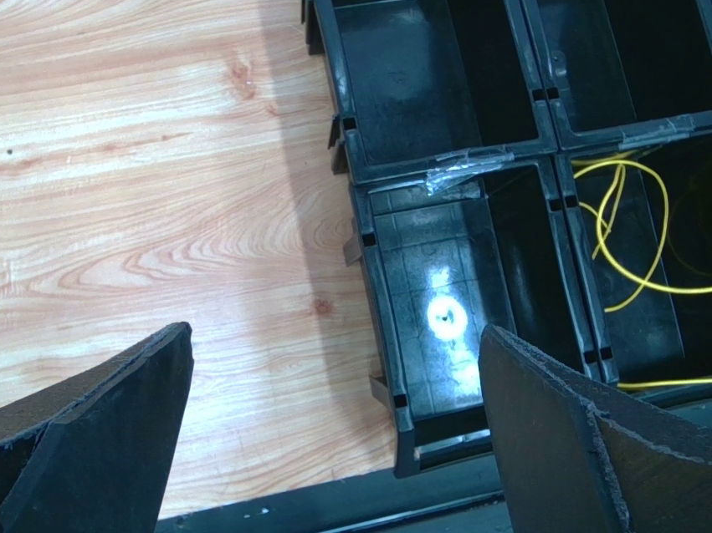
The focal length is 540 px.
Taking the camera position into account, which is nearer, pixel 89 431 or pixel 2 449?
pixel 2 449

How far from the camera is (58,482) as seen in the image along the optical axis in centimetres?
7.6

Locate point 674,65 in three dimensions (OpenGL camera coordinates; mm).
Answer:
(209, 132, -361)

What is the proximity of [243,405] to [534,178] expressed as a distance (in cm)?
23.4

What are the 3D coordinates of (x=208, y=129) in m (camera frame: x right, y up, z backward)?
(-0.103, 0.095, -0.374)

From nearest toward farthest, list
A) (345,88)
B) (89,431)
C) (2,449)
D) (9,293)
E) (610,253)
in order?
(2,449), (89,431), (345,88), (9,293), (610,253)

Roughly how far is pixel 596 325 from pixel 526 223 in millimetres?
75

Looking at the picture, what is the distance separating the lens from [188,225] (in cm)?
36.6

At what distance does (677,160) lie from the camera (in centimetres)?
37.2

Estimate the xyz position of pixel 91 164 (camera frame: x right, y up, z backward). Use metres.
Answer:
(-0.180, 0.070, -0.361)

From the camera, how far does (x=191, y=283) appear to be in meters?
0.36

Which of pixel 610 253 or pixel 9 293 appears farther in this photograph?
pixel 610 253

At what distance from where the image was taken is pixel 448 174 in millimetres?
304

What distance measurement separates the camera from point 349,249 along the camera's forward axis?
36.5 cm

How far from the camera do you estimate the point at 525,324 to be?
0.38m

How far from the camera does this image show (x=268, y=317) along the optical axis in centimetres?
36.6

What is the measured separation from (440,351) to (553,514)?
0.916 feet

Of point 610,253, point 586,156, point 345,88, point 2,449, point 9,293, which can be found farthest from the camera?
point 610,253

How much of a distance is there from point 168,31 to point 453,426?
332 mm

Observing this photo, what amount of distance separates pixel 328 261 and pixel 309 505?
0.17 m

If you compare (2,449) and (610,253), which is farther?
(610,253)

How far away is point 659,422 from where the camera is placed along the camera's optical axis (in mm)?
84

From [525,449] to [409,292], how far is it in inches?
10.49
